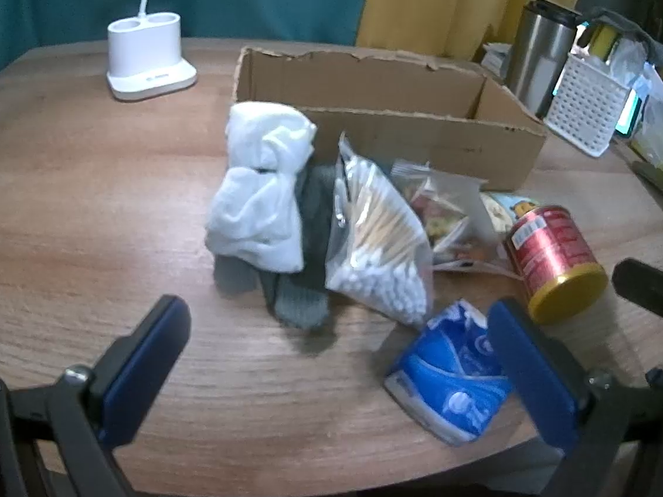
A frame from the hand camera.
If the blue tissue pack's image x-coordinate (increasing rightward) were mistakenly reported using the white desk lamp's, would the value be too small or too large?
Too small

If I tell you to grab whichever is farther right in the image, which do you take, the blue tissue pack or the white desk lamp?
The blue tissue pack

